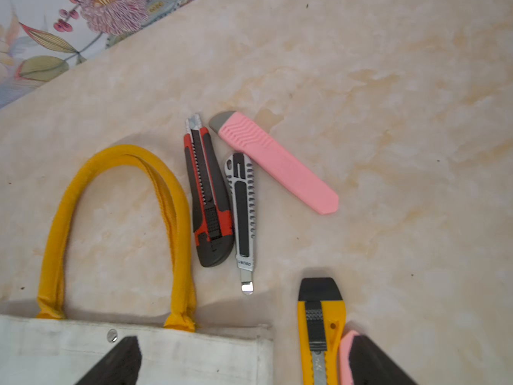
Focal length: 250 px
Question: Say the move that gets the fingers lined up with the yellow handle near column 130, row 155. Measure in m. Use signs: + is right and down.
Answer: [-0.13, -0.01]

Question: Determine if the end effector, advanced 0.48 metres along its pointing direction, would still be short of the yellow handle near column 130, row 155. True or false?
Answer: False.

